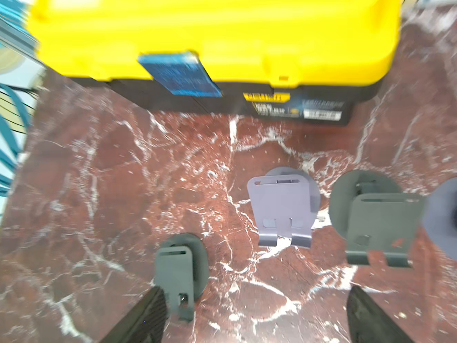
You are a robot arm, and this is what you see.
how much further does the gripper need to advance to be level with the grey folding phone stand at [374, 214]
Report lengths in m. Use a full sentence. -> The remaining forward travel before the fingers are even with the grey folding phone stand at [374, 214] is 0.105 metres.
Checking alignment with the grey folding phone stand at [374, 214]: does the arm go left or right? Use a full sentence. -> The grey folding phone stand at [374, 214] lies to the gripper's right.
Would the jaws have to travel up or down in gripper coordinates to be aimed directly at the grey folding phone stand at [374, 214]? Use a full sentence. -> To aim directly at the grey folding phone stand at [374, 214], the end effector must shift, in its own frame, down.
